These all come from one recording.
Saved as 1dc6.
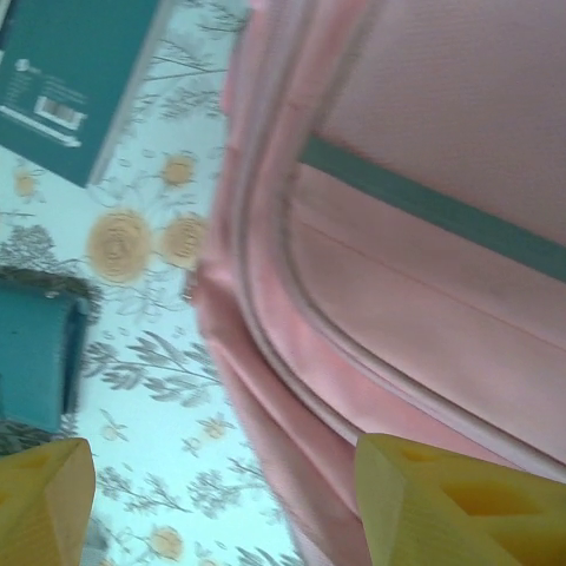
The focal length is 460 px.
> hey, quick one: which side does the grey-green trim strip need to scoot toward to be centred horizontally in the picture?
Left.
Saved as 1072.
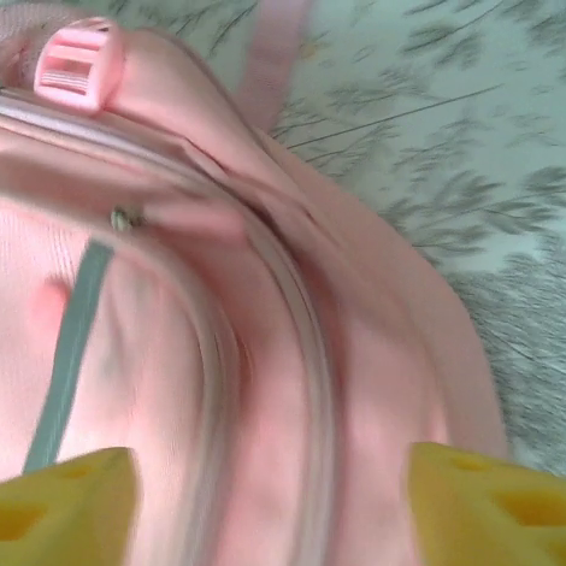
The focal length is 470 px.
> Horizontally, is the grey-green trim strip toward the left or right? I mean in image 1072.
Left.
